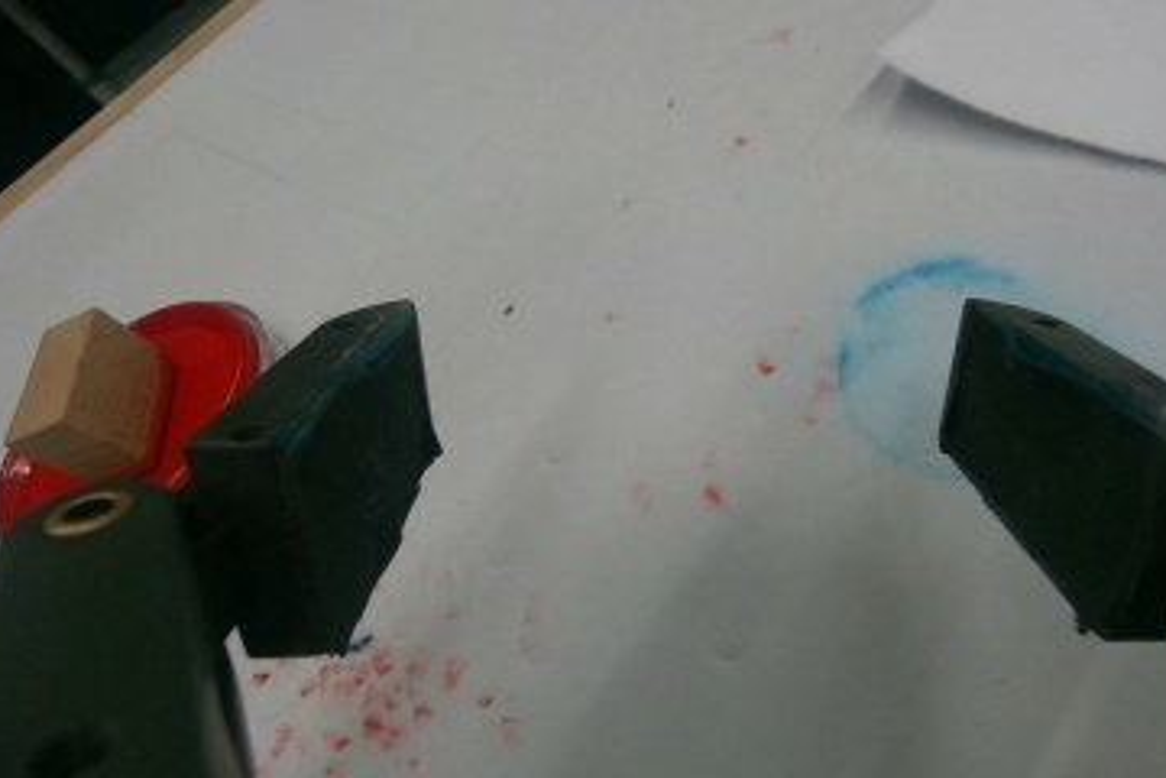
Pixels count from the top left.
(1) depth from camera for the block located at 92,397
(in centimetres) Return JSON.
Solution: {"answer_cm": 15.9}
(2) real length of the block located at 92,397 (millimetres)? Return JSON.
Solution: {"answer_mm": 38}
